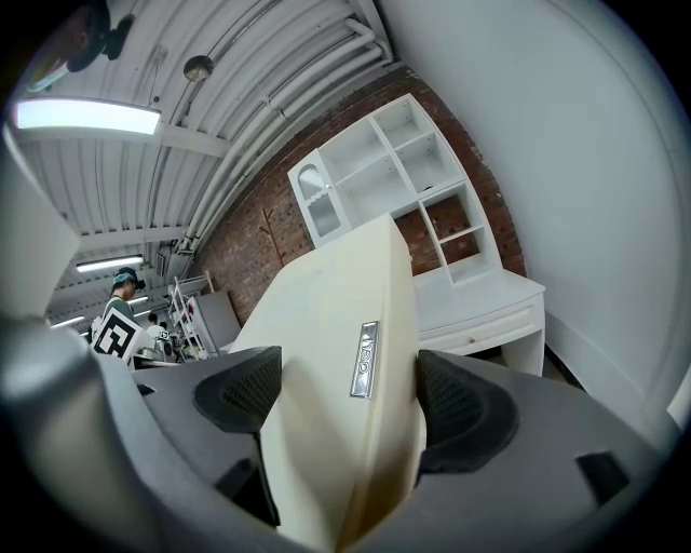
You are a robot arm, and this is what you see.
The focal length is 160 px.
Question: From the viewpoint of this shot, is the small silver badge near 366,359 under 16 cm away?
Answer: yep

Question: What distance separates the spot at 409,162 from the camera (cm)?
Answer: 95.5 cm

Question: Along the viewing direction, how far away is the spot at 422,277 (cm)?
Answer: 107.7 cm

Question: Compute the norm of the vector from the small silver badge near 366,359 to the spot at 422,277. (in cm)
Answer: 113.3 cm

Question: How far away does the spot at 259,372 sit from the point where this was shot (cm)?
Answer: 6.5 cm

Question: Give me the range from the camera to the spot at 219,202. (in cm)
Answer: 177.7 cm

